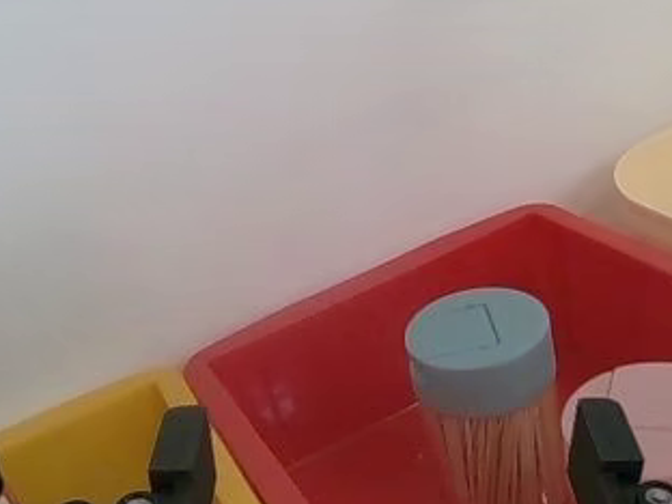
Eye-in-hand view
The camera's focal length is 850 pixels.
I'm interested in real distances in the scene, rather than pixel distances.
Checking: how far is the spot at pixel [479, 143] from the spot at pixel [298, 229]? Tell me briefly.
Looks like 9.6 cm.

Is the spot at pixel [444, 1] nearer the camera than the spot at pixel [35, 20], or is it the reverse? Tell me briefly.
Closer: the spot at pixel [35, 20]

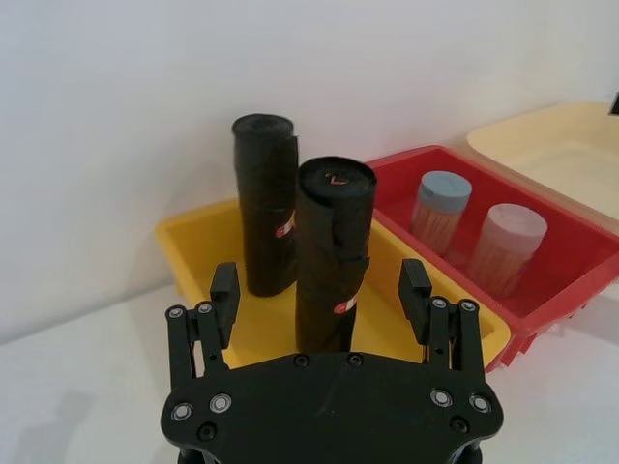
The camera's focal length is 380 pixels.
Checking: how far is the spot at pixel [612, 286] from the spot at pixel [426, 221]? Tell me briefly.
Looks like 21.8 cm.

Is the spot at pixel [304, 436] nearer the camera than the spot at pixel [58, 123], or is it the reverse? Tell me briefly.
Closer: the spot at pixel [304, 436]

